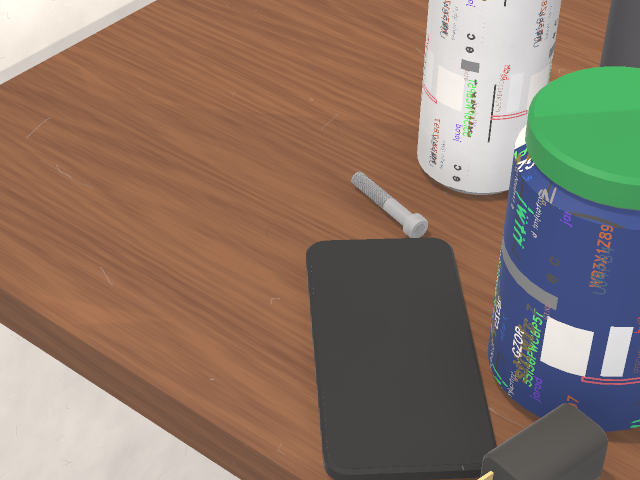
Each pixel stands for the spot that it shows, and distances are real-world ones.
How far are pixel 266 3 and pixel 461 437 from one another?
394 millimetres

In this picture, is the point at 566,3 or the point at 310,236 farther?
the point at 566,3

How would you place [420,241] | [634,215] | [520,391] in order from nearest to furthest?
[634,215] < [520,391] < [420,241]

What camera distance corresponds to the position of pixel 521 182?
1.723 feet

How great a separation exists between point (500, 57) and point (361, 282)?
0.423 ft

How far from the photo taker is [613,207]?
50.1 centimetres

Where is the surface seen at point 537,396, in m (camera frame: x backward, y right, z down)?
(-0.569, 0.093, 0.067)

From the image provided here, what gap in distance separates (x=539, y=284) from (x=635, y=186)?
6.5cm

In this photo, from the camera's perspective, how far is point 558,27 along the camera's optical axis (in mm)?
844

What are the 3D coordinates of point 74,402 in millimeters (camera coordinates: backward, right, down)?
(-1034, -191, 127)

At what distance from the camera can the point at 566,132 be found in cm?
51.3

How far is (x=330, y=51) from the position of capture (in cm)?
81.7

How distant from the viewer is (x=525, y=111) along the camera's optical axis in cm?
67.2

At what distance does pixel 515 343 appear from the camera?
56.6 cm

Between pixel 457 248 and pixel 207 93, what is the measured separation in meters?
0.20

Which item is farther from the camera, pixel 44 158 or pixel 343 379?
pixel 44 158

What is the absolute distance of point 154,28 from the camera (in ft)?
2.74
